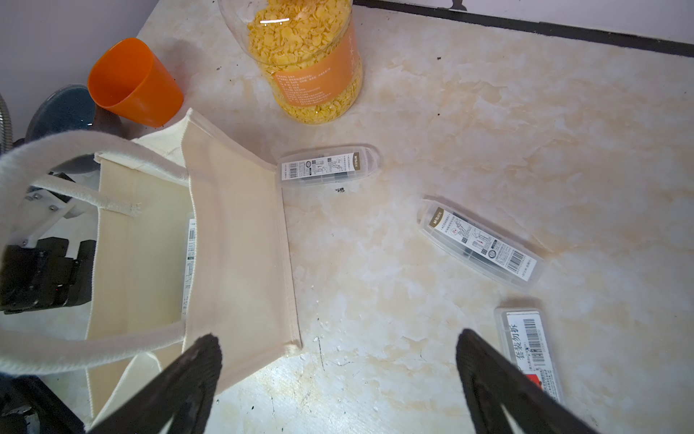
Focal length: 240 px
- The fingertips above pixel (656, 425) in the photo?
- Yes.
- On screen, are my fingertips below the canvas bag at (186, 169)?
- Yes.
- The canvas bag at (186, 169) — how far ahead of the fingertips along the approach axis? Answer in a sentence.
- Counting only the direction the gripper points, the canvas bag at (186, 169) is ahead of the jaw tips by 14.2 cm.
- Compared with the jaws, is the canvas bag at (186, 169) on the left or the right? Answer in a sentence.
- Relative to the gripper, the canvas bag at (186, 169) is on the left.
